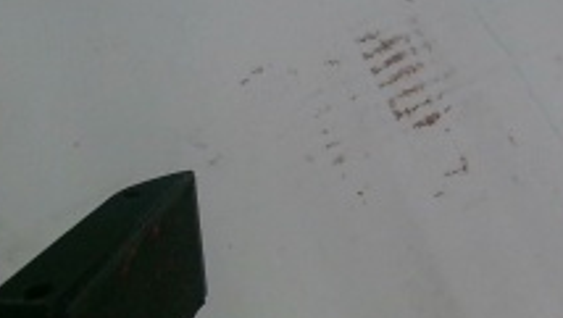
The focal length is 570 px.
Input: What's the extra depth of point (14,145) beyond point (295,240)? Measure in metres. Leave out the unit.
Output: 0.056
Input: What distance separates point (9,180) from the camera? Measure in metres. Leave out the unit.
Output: 0.347
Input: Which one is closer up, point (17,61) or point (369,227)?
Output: point (369,227)
